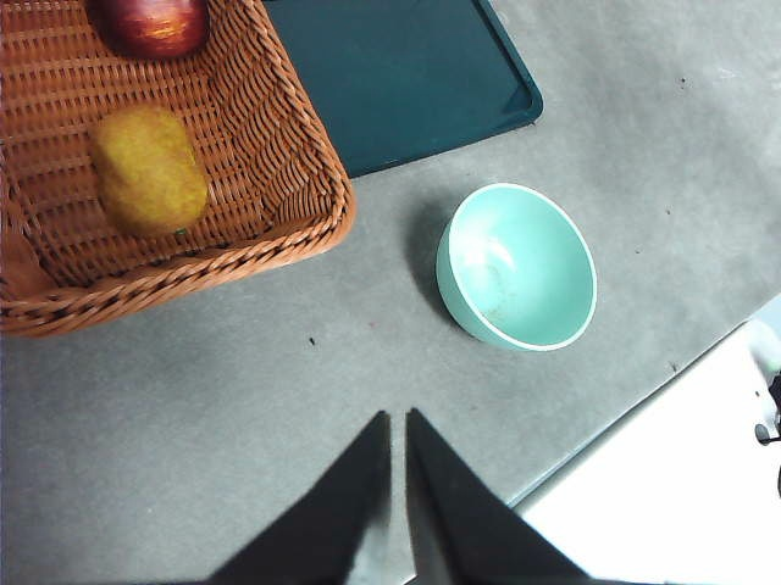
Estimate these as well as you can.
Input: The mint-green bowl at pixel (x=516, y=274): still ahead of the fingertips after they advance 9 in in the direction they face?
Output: Yes
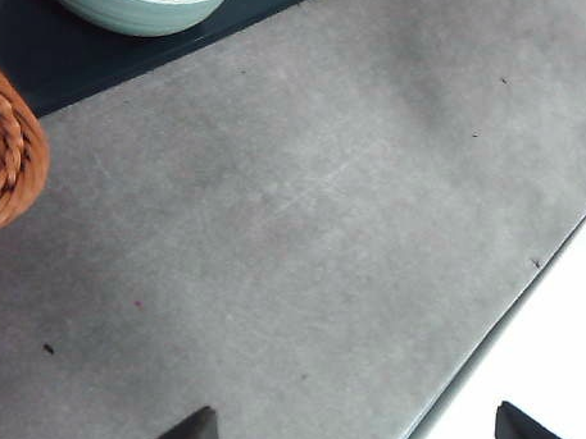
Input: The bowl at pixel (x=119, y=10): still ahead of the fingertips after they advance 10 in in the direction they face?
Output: No
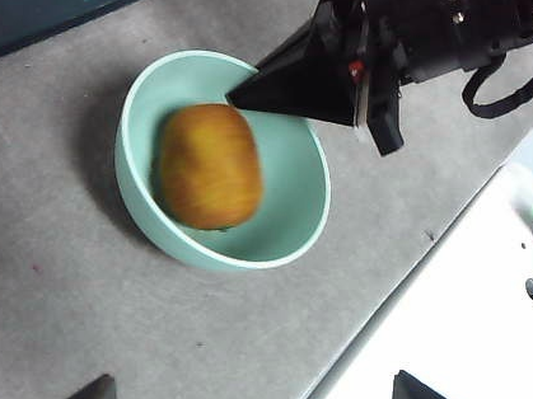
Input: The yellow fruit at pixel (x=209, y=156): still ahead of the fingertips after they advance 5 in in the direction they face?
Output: Yes
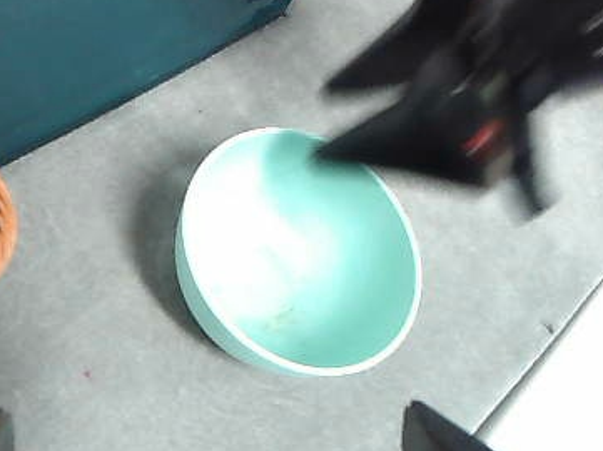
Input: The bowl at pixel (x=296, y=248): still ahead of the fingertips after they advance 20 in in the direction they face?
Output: No
